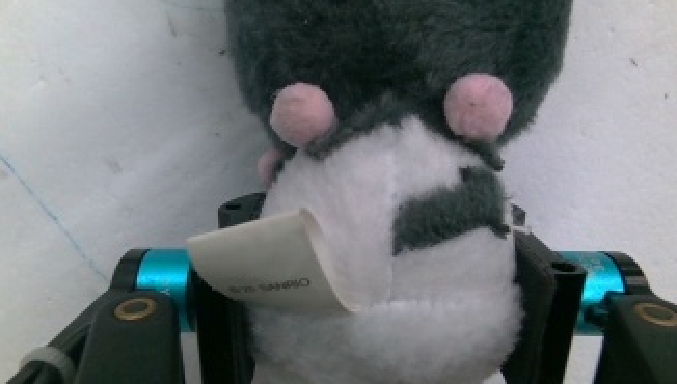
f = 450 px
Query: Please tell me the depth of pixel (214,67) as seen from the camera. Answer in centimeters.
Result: 11.7 cm
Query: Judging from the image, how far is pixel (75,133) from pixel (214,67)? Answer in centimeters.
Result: 3.9 cm
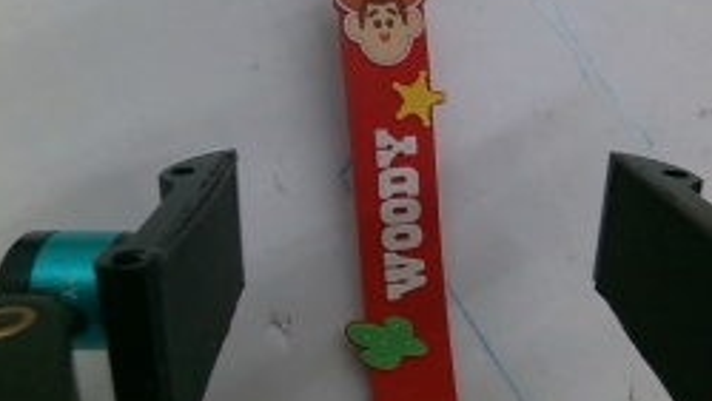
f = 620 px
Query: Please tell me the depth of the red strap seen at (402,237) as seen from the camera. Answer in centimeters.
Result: 12.1 cm
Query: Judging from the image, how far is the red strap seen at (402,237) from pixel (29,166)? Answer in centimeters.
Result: 7.5 cm
